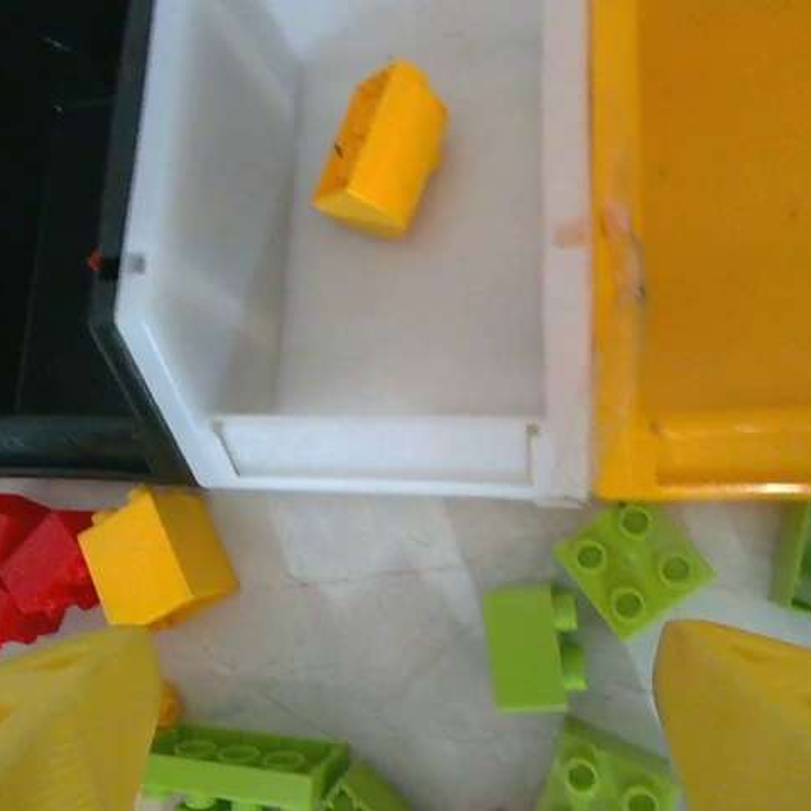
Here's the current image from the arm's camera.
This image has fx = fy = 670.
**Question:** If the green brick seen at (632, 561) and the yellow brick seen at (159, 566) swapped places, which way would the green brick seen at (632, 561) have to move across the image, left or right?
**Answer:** Left

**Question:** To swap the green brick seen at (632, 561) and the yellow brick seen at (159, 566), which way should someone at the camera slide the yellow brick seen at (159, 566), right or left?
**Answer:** Right

